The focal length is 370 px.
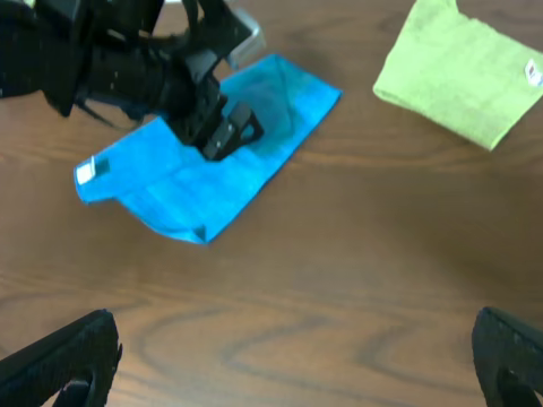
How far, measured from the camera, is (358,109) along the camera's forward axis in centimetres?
48.2

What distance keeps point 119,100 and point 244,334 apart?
0.25 m

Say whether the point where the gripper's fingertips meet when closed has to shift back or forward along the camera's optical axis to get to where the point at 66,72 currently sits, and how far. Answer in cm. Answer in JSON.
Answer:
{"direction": "forward", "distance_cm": 15.6}

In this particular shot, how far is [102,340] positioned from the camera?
0.306ft

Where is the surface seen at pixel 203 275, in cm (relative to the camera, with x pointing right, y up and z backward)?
(-7.6, -8.0, -41.5)

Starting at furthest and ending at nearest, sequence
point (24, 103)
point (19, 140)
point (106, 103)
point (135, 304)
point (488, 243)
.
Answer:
point (24, 103)
point (19, 140)
point (135, 304)
point (488, 243)
point (106, 103)

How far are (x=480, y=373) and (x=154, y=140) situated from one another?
1.574 feet

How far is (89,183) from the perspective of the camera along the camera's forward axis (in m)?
0.48

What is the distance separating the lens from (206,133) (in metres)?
0.36

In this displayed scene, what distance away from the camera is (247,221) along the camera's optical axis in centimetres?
43.6

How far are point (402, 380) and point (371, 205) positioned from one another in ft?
0.60

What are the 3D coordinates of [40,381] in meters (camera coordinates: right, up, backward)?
(-0.045, -0.035, -0.074)

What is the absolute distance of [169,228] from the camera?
1.467 feet

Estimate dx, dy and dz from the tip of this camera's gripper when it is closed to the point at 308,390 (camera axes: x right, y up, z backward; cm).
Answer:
(3.0, -14.2, -24.8)

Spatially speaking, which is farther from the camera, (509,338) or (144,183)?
(144,183)

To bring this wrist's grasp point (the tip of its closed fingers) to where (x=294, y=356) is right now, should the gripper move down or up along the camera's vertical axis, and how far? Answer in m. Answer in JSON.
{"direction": "down", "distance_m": 0.116}

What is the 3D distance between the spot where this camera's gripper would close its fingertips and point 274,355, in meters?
0.29

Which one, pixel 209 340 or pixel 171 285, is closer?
pixel 209 340

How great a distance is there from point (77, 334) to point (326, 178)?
380mm

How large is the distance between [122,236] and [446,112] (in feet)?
1.38

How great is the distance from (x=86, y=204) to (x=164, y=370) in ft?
0.80

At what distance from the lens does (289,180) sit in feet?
1.48

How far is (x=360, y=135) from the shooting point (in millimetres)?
462

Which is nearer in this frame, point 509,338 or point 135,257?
point 509,338

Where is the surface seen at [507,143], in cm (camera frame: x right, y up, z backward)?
(28.1, 7.2, -42.1)

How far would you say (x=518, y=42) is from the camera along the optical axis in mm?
485

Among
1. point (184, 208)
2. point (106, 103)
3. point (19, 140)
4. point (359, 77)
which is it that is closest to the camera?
point (106, 103)
